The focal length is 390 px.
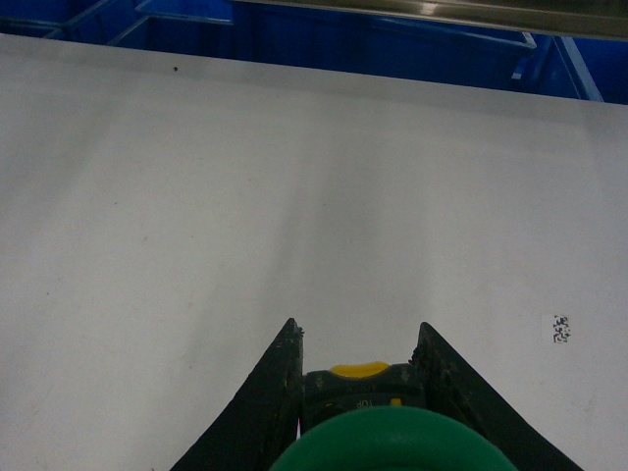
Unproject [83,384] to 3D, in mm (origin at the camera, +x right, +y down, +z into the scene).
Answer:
(-136, 80, 222)

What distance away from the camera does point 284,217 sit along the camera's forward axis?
0.947 ft

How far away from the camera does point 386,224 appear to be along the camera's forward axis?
287mm

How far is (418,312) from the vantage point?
0.250 meters

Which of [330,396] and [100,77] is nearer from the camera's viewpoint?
[330,396]

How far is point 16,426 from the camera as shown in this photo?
21.0 centimetres

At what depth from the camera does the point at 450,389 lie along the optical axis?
0.074 meters

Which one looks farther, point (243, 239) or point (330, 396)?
point (243, 239)

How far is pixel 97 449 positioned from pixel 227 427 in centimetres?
19.0

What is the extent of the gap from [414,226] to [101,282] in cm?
21.8

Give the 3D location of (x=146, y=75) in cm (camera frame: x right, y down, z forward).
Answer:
(-17.0, -16.5, 37.9)

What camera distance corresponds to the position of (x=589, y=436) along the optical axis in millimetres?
213

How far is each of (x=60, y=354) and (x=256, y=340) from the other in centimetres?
11.6

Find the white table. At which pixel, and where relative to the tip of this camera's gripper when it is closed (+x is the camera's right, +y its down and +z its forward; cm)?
(294, 176), offset (-3.0, -7.6, 20.9)

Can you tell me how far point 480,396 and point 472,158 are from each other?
28.9cm

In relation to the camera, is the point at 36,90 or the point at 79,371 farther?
the point at 36,90

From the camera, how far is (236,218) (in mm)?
287

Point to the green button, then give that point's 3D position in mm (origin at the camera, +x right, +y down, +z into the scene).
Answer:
(393,442), at (11, 30, 60)

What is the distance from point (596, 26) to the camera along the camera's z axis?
0.893 ft
